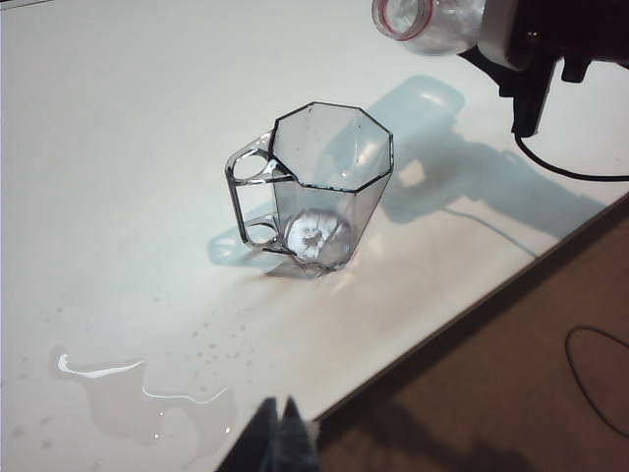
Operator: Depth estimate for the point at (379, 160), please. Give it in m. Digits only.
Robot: 0.305
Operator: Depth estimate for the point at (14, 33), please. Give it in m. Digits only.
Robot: 0.482
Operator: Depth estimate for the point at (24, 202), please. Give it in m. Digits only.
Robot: 0.359
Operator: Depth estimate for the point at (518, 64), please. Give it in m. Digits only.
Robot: 0.278
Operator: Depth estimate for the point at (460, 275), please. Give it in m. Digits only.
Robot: 0.358
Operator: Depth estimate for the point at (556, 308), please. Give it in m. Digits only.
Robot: 1.049
